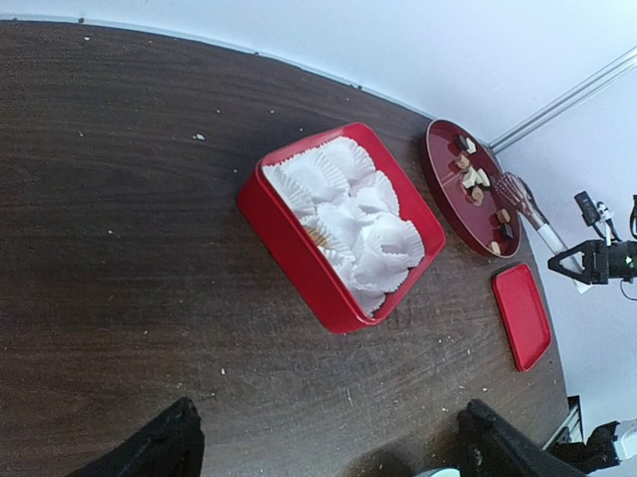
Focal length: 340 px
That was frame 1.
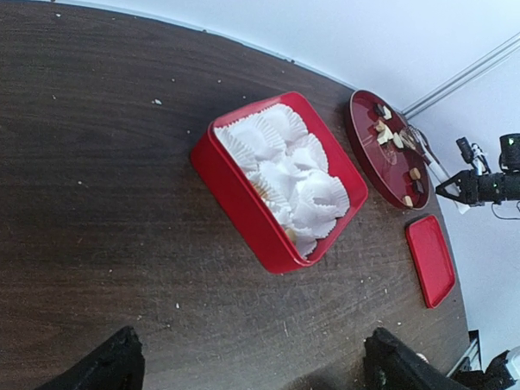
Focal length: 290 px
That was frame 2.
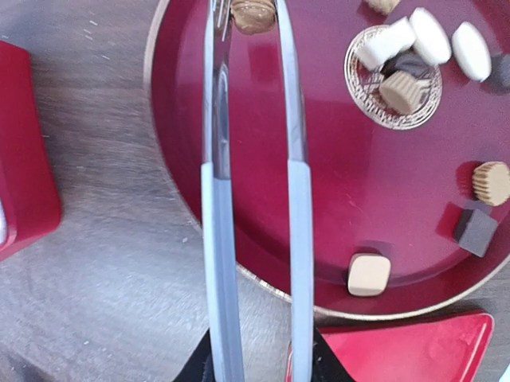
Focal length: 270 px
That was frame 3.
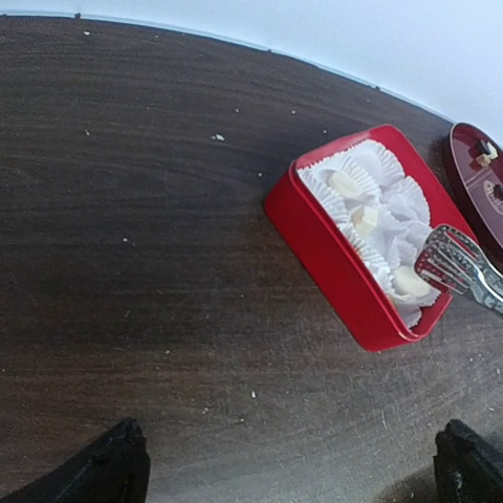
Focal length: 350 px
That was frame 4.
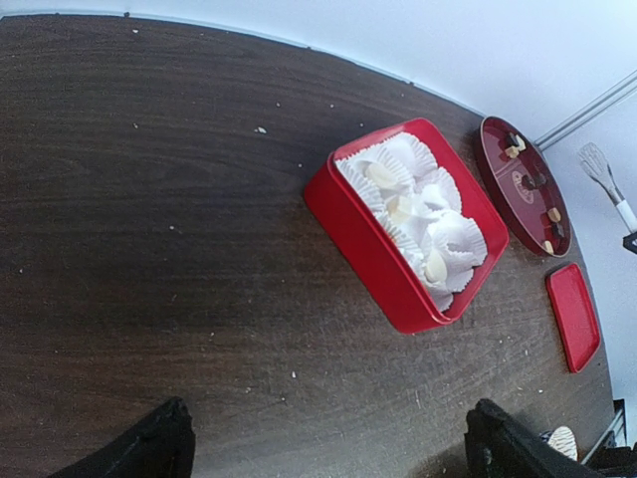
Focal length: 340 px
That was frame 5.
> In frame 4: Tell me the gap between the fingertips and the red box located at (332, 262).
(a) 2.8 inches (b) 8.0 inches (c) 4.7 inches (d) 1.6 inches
b
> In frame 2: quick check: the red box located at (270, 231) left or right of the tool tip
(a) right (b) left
a
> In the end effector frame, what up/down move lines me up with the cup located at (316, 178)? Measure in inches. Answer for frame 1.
Up by 0.2 inches
